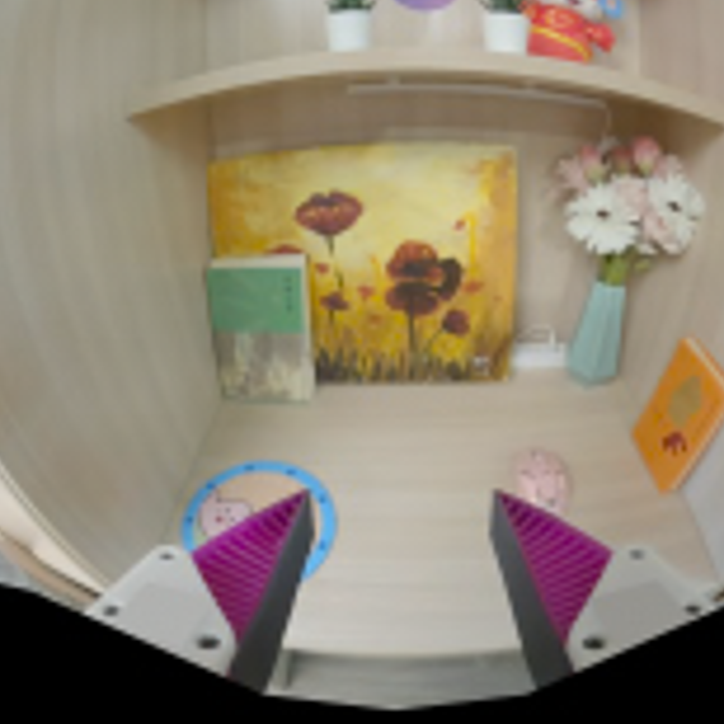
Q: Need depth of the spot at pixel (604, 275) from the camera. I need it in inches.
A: roughly 21.6in
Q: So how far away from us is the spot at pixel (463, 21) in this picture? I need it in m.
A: roughly 0.453m
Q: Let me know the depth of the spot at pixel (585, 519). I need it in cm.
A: roughly 45.6cm
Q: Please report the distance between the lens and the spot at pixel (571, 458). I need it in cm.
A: roughly 54.4cm
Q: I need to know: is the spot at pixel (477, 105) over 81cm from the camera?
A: no
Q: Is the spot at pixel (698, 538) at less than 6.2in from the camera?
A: no
